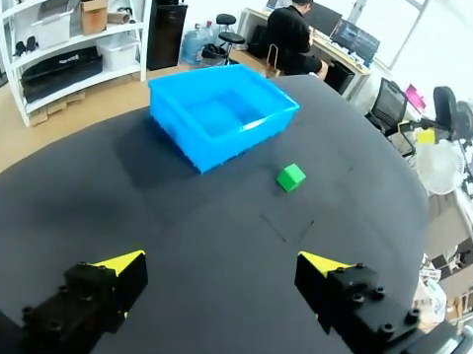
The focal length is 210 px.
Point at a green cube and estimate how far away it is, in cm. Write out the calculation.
Position in the image: (291, 177)
Opposite edges: (281, 186), (300, 168)
Apparent span = √((300 - 281)² + (186 - 168)²) = 26 px
True span ≈ 4.1 cm
Depth = focal length · true span / apparent span = 210 · 4.1 / 26 = 33.1 cm
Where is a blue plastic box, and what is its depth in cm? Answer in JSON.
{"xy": [216, 110], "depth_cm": 39.2}
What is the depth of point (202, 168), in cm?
29.1
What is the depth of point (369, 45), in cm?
162.2
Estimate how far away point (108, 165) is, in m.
0.27
